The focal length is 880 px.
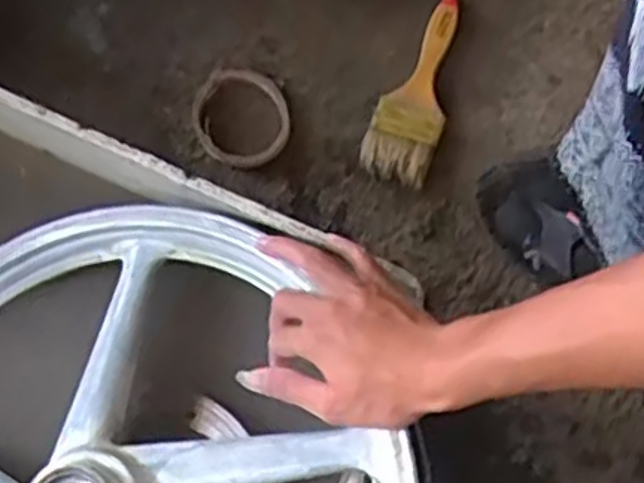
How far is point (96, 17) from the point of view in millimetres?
797

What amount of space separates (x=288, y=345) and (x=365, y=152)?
0.772ft

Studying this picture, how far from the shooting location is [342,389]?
520mm

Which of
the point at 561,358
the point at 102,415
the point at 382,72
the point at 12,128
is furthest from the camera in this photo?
the point at 382,72

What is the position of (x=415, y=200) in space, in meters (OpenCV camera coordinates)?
(0.078, -0.034, 0.736)

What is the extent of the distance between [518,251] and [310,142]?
0.196 meters

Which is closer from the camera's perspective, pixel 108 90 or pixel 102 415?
pixel 102 415

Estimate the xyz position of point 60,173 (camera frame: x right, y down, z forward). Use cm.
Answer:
(-23.9, -6.2, 80.6)

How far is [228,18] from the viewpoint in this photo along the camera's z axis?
804mm

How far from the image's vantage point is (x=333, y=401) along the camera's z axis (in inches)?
20.61

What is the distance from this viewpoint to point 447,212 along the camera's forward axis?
2.424 feet

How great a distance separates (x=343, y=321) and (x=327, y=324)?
12mm

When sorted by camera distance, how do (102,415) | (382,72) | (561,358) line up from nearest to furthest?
(561,358), (102,415), (382,72)

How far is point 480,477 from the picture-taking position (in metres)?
0.690

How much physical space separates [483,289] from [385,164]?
0.132m

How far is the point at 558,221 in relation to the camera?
687 mm

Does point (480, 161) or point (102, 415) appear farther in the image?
point (480, 161)

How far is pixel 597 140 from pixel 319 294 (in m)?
0.203

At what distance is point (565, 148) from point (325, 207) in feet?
0.703

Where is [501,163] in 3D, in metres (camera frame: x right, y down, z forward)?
(0.150, -0.066, 0.739)

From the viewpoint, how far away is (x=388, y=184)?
737mm

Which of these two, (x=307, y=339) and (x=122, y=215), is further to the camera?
(x=122, y=215)

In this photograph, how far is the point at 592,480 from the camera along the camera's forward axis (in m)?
0.683
